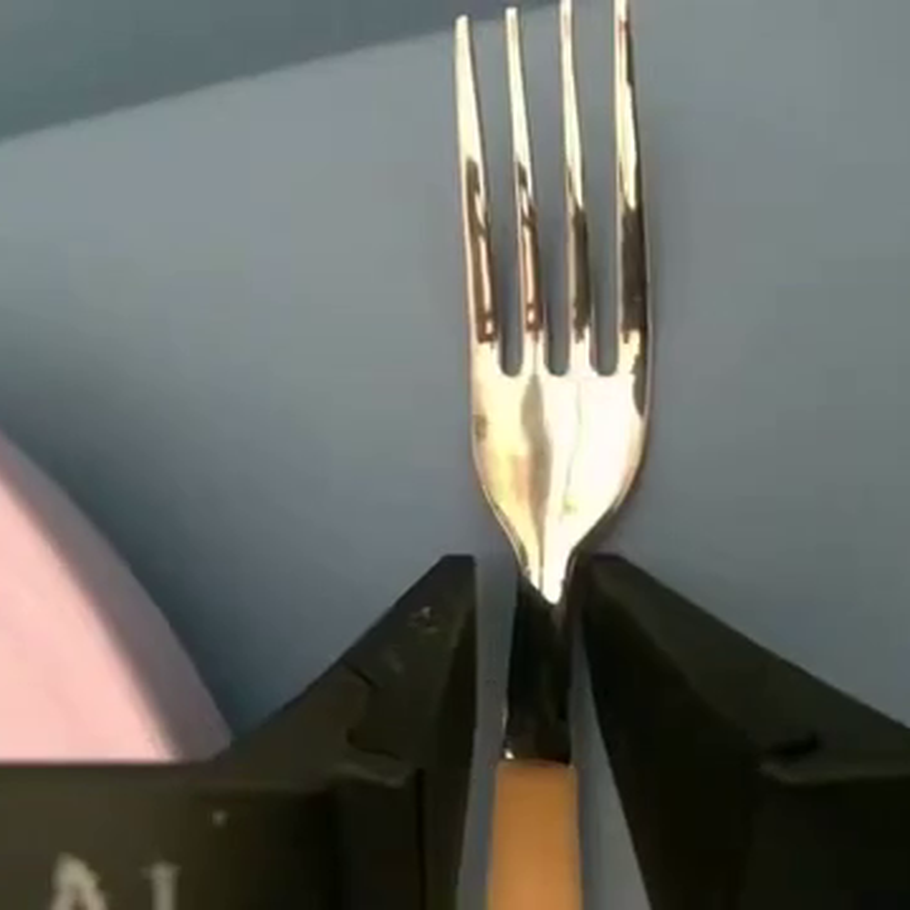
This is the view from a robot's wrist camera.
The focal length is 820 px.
camera to the handle at (529, 860) distance pls
Answer in meters.
0.109

Gripper needs to face the fork at (557, 418). What's the shift across and up/down, in meters?
right by 0.003; up by 0.023

Estimate how far from the lens the fork at (557, 418) is. Answer in meters.
0.111

How much should the hand move in the plane at right angles to the fingers to point right at the handle at (529, 860), in meters?
left by 0.001; down by 0.032

